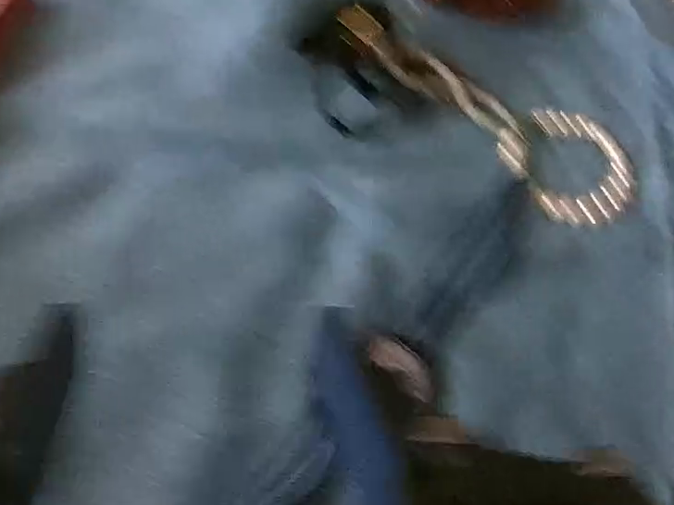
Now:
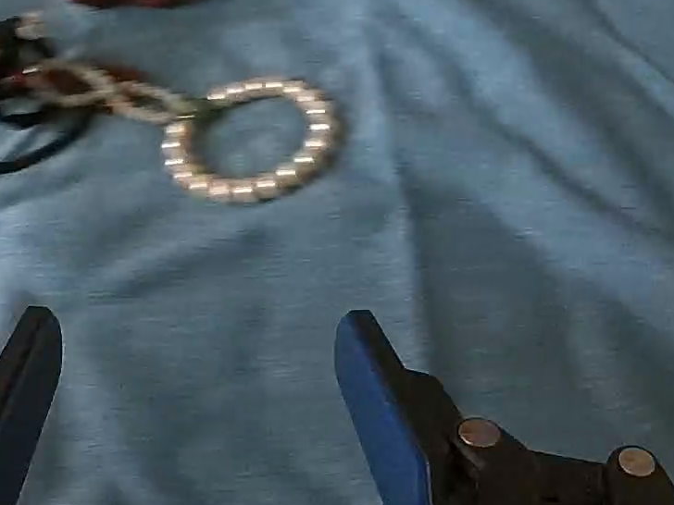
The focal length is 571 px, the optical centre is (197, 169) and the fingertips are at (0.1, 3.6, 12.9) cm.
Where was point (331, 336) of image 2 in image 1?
[623, 345]
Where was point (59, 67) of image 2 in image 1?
[417, 52]
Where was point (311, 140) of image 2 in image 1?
[616, 186]
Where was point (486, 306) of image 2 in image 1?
out of view
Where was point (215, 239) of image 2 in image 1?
[543, 246]
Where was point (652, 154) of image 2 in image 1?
out of view
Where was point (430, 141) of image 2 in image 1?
out of view
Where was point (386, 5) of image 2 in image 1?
[665, 83]
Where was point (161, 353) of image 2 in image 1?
[507, 332]
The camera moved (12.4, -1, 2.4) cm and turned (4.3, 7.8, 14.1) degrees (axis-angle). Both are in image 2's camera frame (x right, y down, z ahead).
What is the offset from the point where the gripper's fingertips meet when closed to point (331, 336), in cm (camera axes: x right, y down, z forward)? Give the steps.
Match in image 1: (623, 345)
Lens distortion: too large to triangulate
Depth by eye ≈ 17.7 cm
Right of the camera ≈ 4.4 cm
Down from the camera ≈ 5.4 cm
From the fingertips = (right, down, depth) - fingertips = (4.4, 5.4, 17.7) - (0.1, 3.6, 12.9) = (4.3, 1.8, 4.8) cm
Between the fingers? no
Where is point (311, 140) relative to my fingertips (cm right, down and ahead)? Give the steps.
Match in image 1: (616, 186)
Lens distortion: too large to triangulate
Depth by eye ≈ 22.5 cm
Right of the camera = (x - centre x) * depth / focal length = (311 - 197) * 22.5 / 571 = 4.5 cm
Down from the camera = (y - centre y) * depth / focal length = (140 - 169) * 22.5 / 571 = -1.1 cm
From the fingertips = (right, down, depth) - fingertips = (4.5, -1.1, 22.5) - (0.1, 3.6, 12.9) = (4.4, -4.7, 9.6) cm
Between the fingers? no
